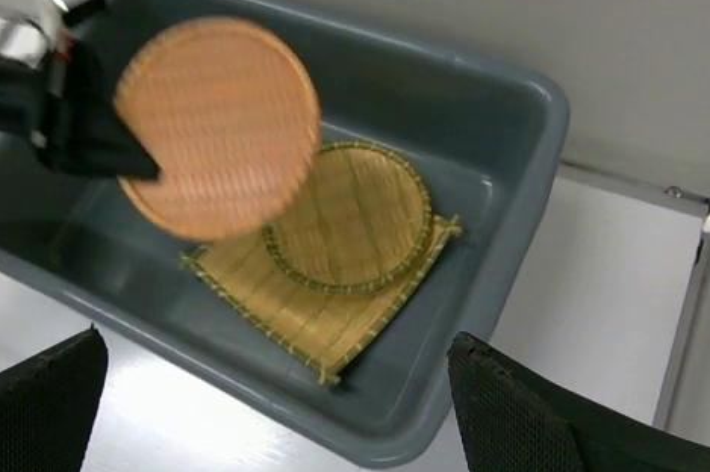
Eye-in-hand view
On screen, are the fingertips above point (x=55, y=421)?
Yes.
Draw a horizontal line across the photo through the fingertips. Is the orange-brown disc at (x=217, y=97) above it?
Yes.
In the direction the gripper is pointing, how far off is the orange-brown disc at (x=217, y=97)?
13.4 inches.
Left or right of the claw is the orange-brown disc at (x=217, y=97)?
Left.
